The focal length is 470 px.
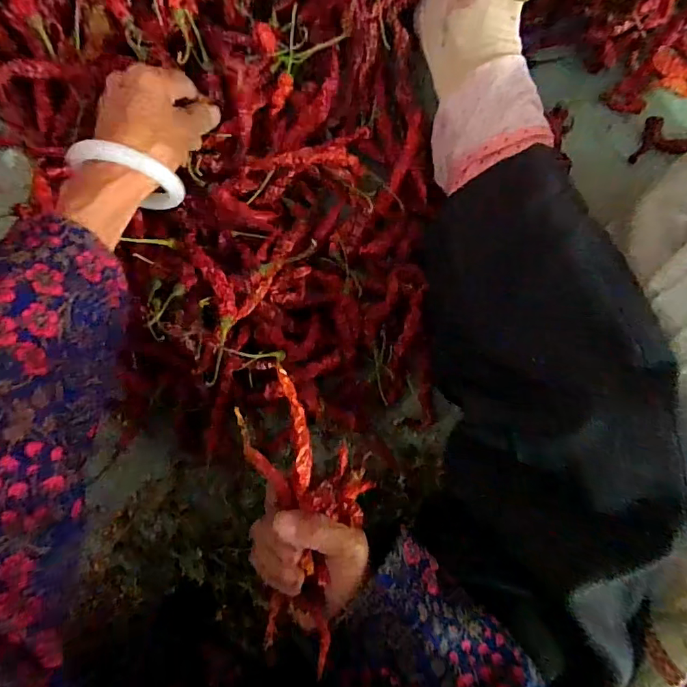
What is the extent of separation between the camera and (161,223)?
14.98 inches

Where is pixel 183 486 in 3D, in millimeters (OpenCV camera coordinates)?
(-148, 133, 441)

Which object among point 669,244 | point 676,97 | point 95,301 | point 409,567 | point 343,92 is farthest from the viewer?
point 676,97

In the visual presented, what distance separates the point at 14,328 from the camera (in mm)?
235

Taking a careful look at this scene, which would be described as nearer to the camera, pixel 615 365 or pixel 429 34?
pixel 615 365

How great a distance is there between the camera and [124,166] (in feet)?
0.975

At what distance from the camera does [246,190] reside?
0.388 metres

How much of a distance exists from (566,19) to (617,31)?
0.146 feet

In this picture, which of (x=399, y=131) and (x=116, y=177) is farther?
(x=399, y=131)

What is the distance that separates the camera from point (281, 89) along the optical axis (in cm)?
39.0

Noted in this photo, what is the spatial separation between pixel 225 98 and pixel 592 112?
0.343 meters

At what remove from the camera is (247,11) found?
1.256 feet

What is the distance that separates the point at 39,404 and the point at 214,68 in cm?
28.2

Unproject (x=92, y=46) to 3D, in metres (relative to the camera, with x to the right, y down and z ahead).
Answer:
(-0.189, -0.223, 0.356)

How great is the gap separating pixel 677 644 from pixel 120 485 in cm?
43.7

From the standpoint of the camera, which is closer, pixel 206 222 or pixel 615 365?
pixel 615 365

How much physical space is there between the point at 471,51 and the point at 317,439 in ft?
1.129

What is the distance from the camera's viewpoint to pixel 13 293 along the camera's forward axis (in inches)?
9.42

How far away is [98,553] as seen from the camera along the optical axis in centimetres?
43.2

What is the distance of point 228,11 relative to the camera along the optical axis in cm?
36.8

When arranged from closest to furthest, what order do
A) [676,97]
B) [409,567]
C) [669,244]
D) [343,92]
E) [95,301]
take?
[95,301]
[409,567]
[669,244]
[343,92]
[676,97]

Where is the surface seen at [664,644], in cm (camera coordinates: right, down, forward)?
(19.7, 18.4, 29.0)

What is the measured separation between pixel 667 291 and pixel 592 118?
24.1cm
